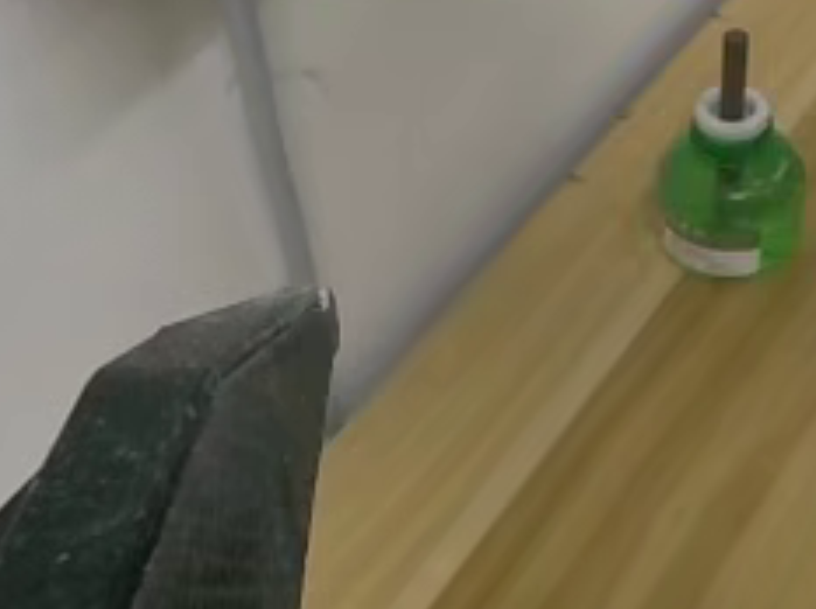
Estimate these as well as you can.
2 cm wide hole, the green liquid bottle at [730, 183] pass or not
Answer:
Nope.
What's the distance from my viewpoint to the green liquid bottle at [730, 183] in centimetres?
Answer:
That's 38.8 cm.
